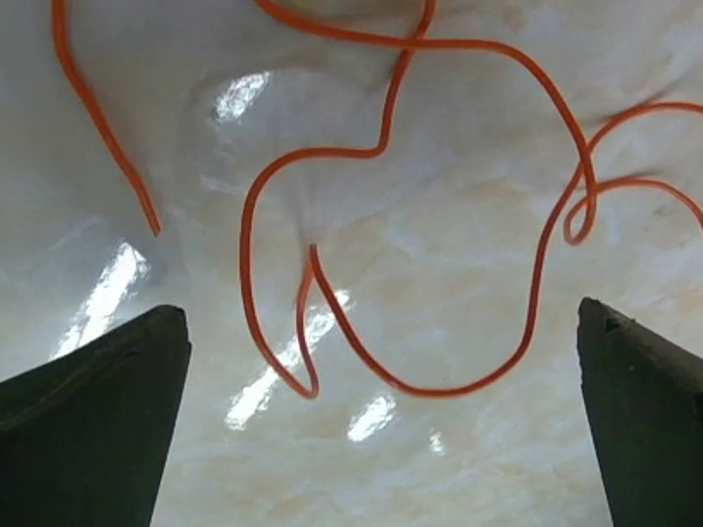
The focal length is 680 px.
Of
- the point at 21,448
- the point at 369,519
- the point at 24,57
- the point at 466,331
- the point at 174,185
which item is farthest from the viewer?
the point at 369,519

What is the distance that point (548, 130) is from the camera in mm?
158

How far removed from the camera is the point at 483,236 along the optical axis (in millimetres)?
179

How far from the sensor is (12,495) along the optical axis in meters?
0.082

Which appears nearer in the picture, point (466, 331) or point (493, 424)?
point (466, 331)

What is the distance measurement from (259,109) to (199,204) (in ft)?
0.085

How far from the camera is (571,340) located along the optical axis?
23.2 cm

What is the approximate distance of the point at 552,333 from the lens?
0.225m

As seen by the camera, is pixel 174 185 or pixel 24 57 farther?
pixel 174 185

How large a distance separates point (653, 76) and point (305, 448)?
0.518ft

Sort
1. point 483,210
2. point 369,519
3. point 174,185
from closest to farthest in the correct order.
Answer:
point 174,185, point 483,210, point 369,519

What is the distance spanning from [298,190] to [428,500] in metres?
0.192

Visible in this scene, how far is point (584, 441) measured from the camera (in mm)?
300

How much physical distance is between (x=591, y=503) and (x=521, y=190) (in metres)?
0.259

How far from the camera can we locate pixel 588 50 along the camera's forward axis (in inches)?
5.68

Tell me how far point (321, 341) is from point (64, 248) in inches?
2.96

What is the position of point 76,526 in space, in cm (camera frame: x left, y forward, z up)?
(3.9, 9.8, -3.7)

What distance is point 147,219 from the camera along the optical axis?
14.3cm

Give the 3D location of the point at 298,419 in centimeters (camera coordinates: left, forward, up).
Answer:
(1.7, 21.7, -4.9)

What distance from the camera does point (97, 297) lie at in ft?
0.510

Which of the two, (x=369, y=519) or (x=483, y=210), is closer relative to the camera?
(x=483, y=210)

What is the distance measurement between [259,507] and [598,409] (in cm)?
15.8

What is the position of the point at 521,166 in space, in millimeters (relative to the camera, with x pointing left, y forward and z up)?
(-42, 164, 24)
